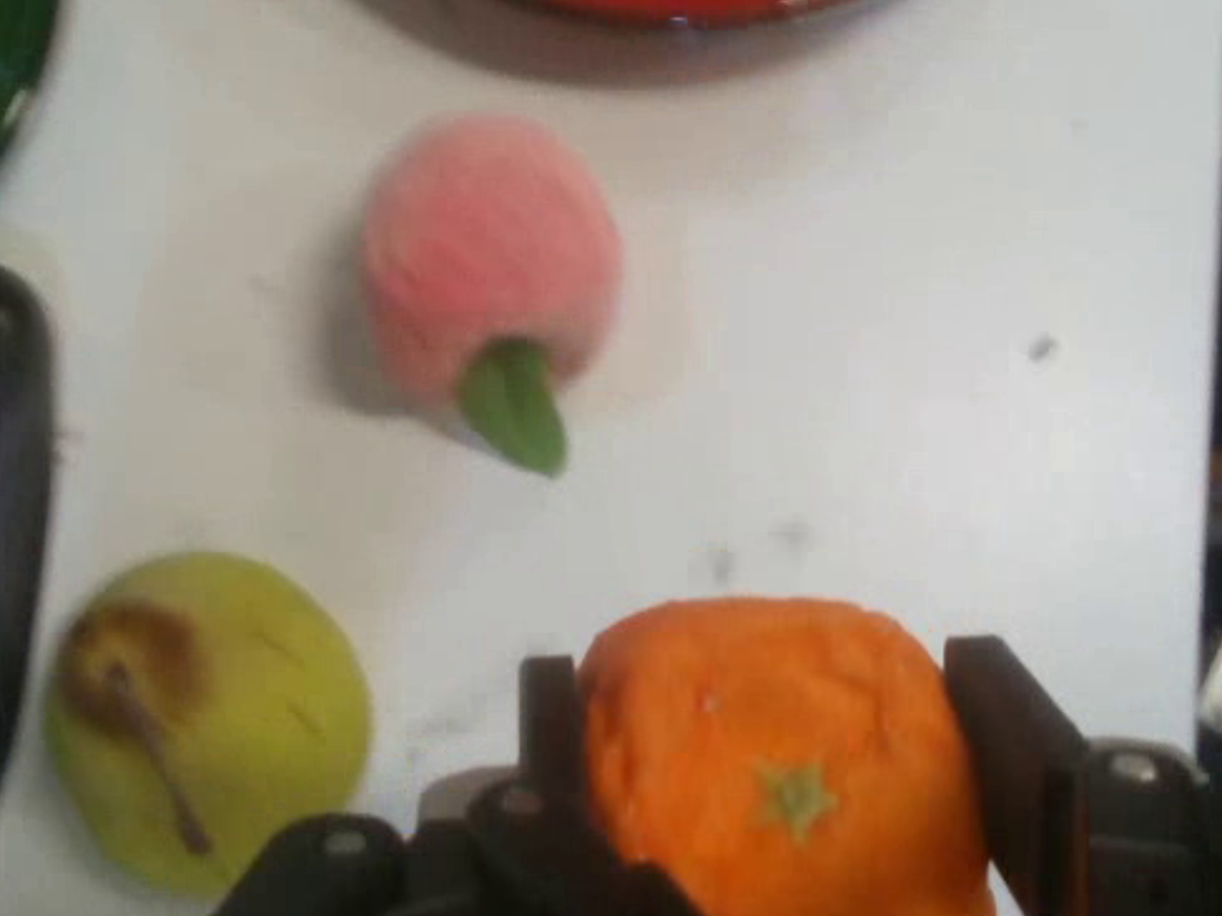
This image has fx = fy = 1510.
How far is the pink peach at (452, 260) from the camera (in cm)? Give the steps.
Actual size ≈ 6.5 cm
Endpoints: (362, 276), (619, 231)
Apparent size = √((619 − 362)² + (276 − 231)²) = 261 px
Depth = focal length × actual size ÷ apparent size = 1510 × 6.5 ÷ 261 = 37.6 cm
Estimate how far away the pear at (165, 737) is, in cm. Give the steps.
Actual size ≈ 7.0 cm
Endpoints: (72, 803), (332, 619)
Apparent size = √((332 − 72)² + (803 − 619)²) = 319 px
Depth = focal length × actual size ÷ apparent size = 1510 × 7.0 ÷ 319 = 33.1 cm
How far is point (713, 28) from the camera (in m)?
0.40
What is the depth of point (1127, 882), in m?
0.11
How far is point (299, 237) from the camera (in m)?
0.41
